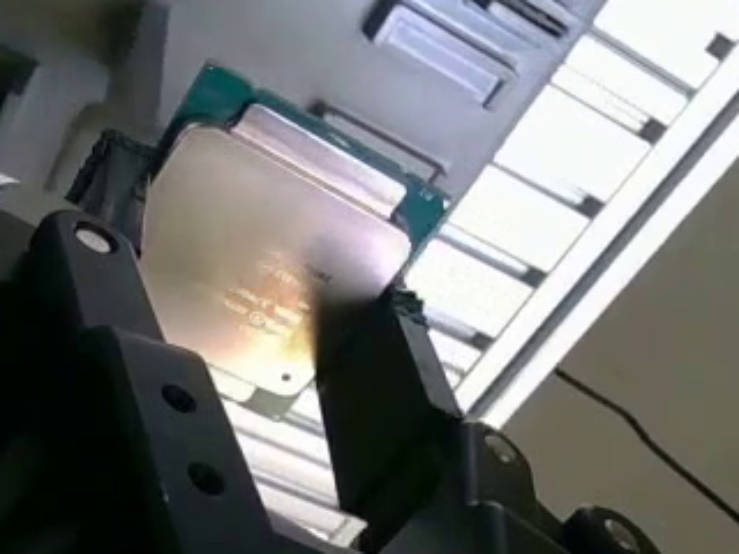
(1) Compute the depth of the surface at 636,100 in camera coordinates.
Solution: approximately 15.5in
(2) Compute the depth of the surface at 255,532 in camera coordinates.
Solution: approximately 3.0in
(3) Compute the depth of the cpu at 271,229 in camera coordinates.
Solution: approximately 5.3in
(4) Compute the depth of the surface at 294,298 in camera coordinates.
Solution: approximately 5.6in
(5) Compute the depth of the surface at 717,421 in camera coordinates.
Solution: approximately 64.2in
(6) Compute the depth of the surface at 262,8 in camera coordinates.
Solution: approximately 13.3in
